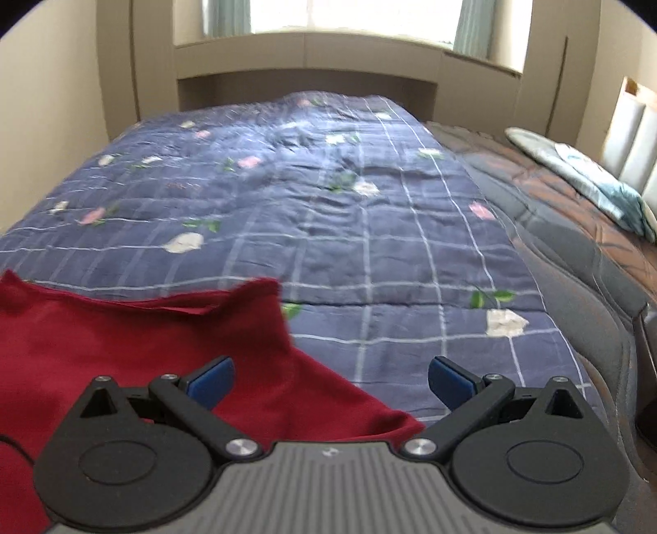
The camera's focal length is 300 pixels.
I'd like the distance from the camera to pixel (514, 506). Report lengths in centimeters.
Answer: around 3 cm
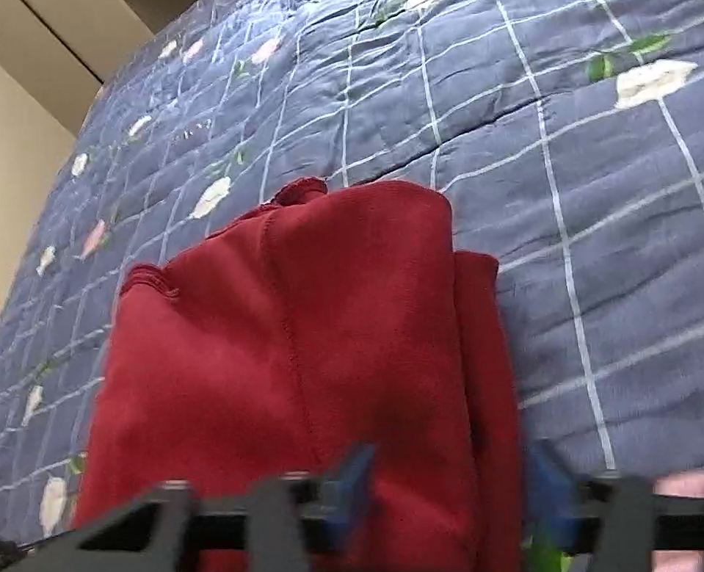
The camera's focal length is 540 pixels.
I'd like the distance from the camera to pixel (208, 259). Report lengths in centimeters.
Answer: around 27 cm
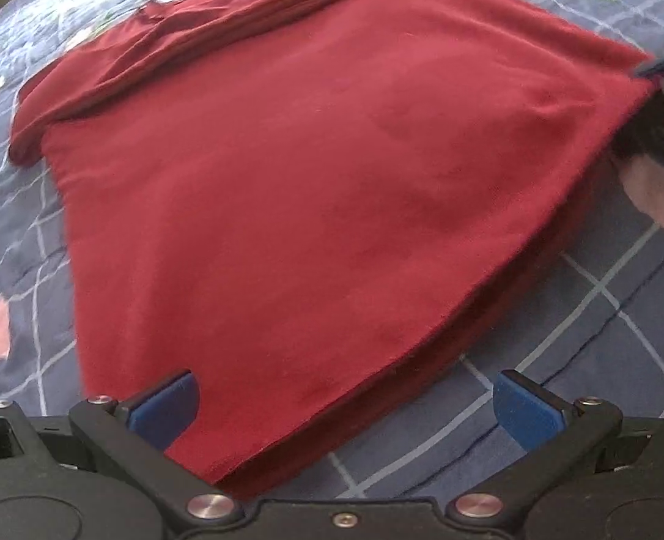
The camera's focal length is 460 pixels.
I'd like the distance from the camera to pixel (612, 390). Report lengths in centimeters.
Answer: around 16 cm
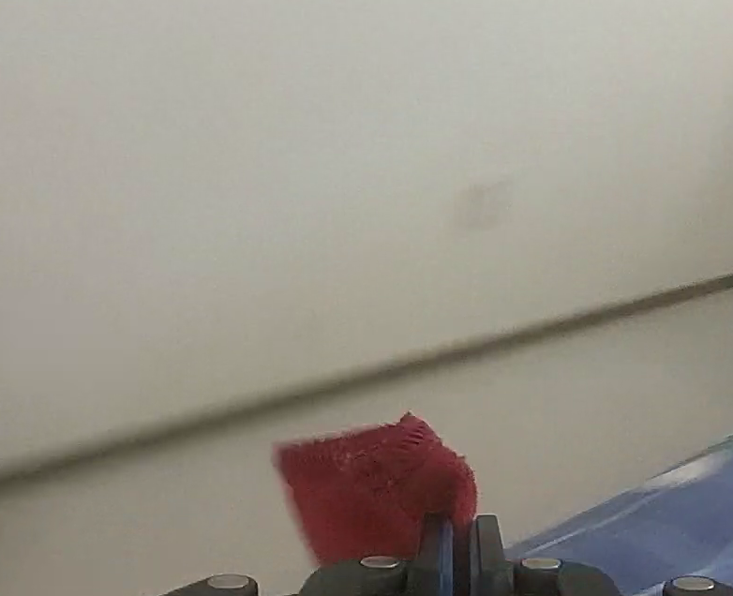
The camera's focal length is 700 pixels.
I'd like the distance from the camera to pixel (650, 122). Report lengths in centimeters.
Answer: around 116 cm
